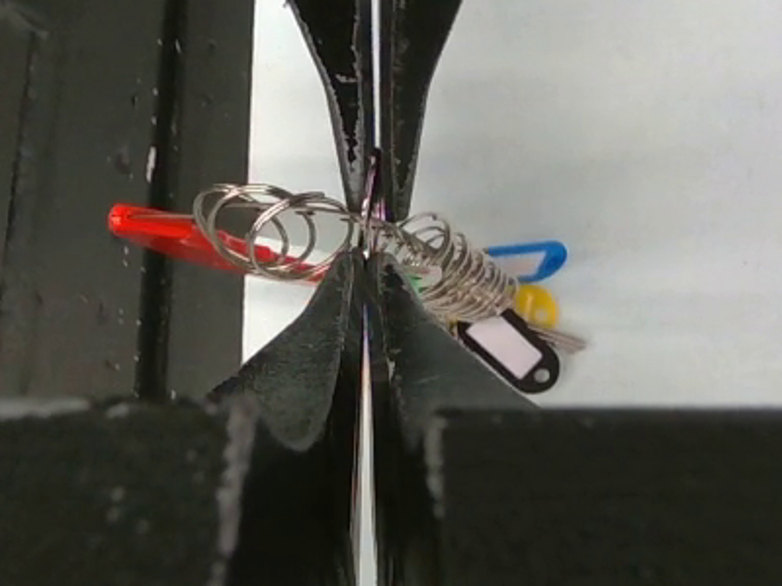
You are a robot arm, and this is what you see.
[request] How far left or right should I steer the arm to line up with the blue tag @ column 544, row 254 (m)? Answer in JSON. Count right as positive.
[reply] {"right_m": 0.074}
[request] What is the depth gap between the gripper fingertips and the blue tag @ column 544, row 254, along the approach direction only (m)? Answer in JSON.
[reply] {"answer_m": 0.098}
